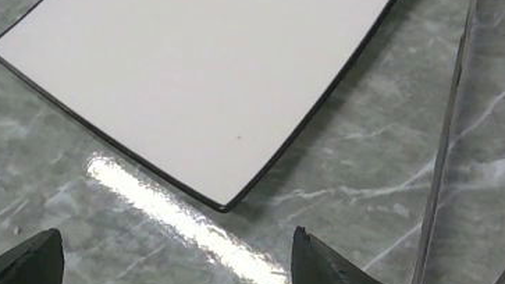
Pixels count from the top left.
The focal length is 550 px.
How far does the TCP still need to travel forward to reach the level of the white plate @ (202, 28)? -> About 21.6 cm.
